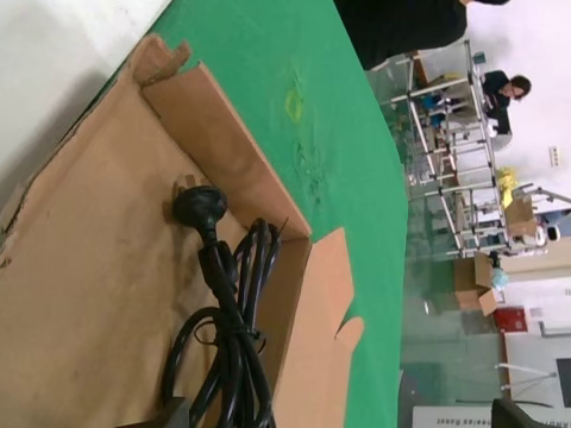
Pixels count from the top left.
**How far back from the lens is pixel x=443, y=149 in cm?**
From the viewpoint of this photo, pixel x=443, y=149 is 475.7 centimetres away.

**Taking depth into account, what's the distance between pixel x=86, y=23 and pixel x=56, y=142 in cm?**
A string stretched from pixel x=86, y=23 to pixel x=56, y=142 would measure 8.8 centimetres.

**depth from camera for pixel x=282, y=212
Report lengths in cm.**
As far as I can tell, pixel x=282, y=212 is 38.5 centimetres from the camera.

